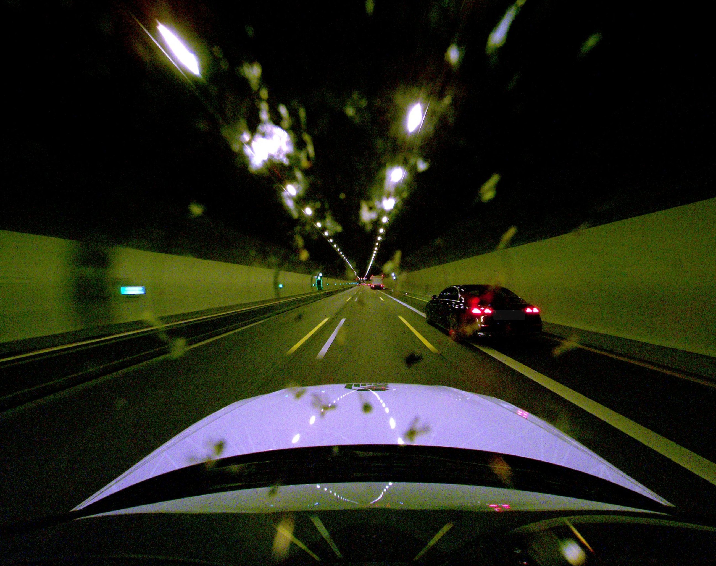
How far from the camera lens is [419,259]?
29865mm

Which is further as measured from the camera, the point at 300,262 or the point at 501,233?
the point at 300,262

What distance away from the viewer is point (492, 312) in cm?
553

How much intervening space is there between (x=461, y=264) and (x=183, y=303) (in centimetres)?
1716

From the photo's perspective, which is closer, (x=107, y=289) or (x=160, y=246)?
(x=107, y=289)

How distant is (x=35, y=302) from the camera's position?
8095mm

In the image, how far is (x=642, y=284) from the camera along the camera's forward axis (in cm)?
655

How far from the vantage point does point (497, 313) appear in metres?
4.89

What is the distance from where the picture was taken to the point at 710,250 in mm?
5210

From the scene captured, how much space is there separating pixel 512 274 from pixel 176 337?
42.4ft

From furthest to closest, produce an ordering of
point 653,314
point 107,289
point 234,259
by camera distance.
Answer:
1. point 234,259
2. point 107,289
3. point 653,314

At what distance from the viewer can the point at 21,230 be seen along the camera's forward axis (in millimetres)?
7677

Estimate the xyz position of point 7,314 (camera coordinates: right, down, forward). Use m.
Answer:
(-9.83, 0.91, 7.40)

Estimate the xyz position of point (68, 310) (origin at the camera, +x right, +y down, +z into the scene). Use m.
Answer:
(-9.78, 0.94, 8.88)

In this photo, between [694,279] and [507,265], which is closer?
[694,279]

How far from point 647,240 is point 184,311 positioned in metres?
17.7

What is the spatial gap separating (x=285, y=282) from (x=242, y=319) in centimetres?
2384

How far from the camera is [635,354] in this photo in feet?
17.5

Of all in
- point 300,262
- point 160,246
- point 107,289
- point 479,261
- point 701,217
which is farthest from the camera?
point 300,262

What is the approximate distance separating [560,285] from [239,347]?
10.3 meters

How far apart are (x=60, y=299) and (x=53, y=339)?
2.32 meters

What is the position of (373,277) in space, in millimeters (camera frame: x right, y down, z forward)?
(2397, -920, 64299)

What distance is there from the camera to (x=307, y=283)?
46029 millimetres
